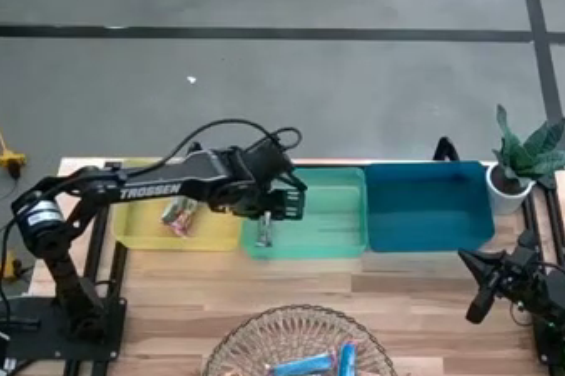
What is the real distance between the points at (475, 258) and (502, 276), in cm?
5.4
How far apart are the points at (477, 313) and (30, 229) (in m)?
0.673
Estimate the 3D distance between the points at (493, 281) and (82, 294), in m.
0.691
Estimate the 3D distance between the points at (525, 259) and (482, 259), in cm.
10.2
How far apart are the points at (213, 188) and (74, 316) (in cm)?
33.8
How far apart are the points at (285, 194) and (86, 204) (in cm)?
36.3
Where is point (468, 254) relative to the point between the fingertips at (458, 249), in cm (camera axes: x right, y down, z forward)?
1.4, 0.9, -1.5
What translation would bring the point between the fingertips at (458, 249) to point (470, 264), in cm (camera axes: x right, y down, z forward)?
1.7, 2.7, -1.5
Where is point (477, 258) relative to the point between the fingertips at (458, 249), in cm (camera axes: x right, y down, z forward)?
2.9, 1.5, -1.4
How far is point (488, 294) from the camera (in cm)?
87.1
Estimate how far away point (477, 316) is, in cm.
88.5
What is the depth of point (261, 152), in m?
0.848
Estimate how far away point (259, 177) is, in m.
0.867
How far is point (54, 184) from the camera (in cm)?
71.8
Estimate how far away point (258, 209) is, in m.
0.963
